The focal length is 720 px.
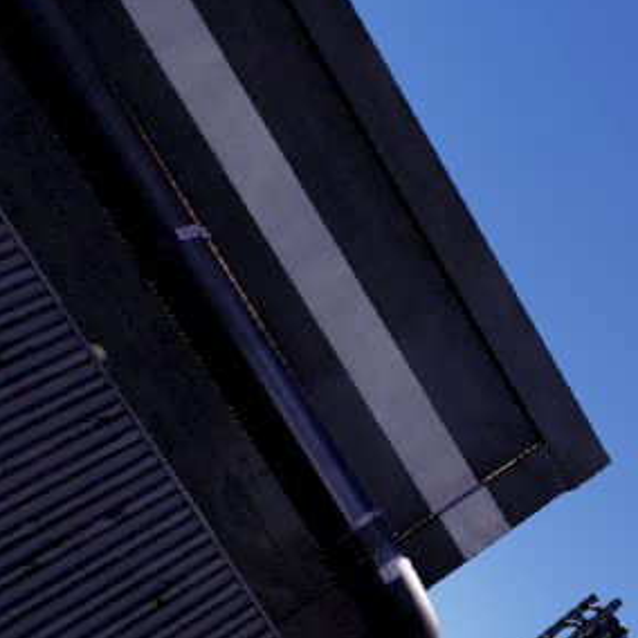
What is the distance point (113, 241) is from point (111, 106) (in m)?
1.98

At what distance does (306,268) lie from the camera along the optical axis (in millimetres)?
12862

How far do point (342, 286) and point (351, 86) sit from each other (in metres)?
3.46

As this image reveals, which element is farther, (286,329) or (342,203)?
(342,203)

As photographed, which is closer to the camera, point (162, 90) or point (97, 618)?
point (97, 618)

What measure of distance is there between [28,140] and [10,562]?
781 cm

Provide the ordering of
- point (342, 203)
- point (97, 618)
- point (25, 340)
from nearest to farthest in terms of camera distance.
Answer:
point (97, 618) < point (25, 340) < point (342, 203)

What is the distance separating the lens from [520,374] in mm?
12726

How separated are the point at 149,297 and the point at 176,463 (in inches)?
104

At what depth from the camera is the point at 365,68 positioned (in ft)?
45.3

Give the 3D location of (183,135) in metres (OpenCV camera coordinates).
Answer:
(-2.01, -2.77, 13.13)

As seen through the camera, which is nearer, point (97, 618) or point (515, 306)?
point (97, 618)

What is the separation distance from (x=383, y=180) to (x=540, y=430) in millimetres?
5238

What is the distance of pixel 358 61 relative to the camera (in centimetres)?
1382

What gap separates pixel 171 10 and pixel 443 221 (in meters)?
5.44

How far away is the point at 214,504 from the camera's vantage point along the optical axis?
37.7 feet

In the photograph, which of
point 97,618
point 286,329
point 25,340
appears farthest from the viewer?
point 286,329

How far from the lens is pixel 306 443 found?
1048cm

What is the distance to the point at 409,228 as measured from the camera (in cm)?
1342

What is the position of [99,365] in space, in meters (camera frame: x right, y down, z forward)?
(-1.92, 0.49, 7.12)

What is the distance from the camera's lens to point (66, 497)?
6.76 meters

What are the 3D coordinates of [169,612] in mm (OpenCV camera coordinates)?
(-1366, 2703, 6597)

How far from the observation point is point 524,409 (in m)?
12.6
